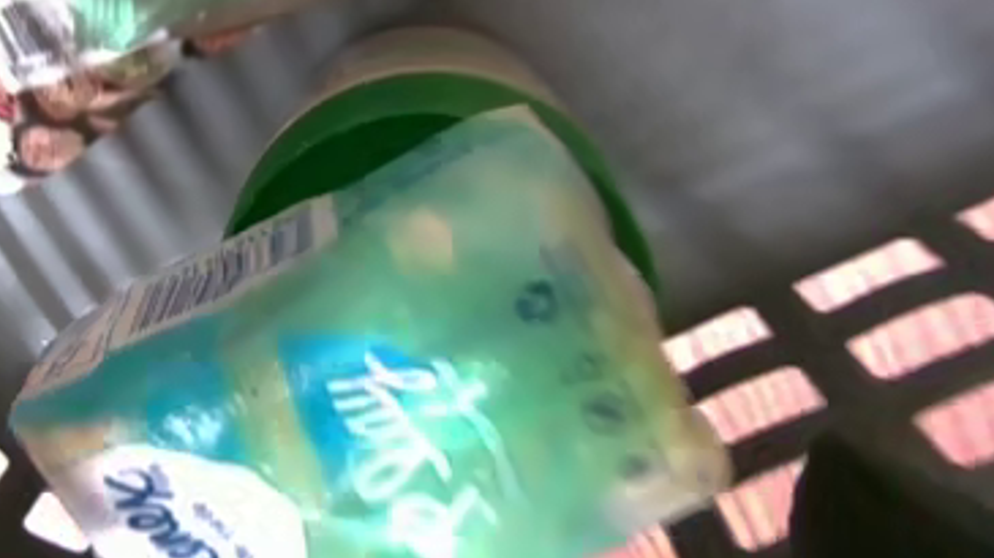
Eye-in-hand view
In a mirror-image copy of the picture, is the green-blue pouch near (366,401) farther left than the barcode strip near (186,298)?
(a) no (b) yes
b

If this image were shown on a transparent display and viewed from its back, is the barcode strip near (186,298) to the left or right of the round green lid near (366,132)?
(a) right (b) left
a

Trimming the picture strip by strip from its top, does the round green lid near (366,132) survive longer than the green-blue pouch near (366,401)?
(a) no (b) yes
a

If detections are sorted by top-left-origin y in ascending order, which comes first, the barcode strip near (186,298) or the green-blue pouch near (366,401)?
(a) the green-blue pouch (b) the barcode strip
b

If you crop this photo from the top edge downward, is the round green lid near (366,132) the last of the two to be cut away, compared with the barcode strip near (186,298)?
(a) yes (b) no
b

